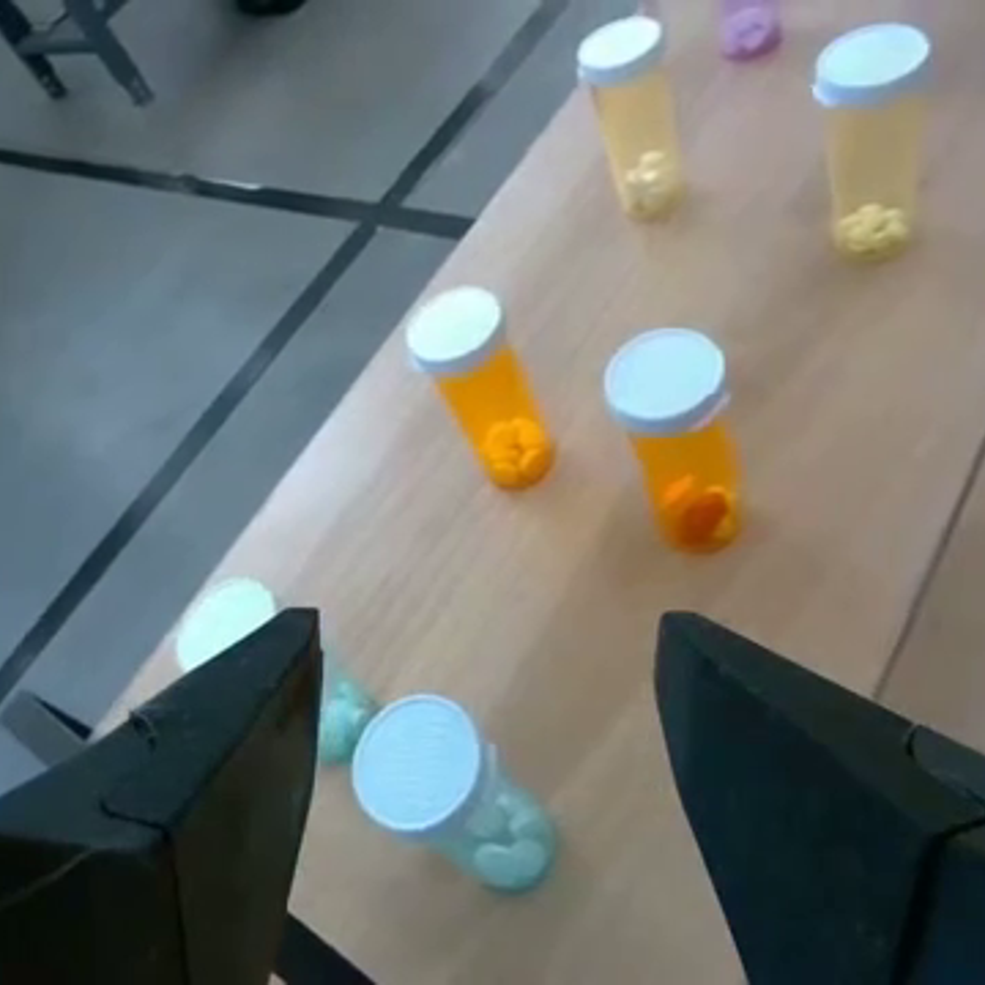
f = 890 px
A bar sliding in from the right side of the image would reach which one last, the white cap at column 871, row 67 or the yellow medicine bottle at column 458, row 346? the yellow medicine bottle
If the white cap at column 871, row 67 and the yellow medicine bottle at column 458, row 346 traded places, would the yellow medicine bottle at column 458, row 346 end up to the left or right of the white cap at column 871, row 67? right
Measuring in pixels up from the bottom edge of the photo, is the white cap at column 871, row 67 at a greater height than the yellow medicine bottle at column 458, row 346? yes
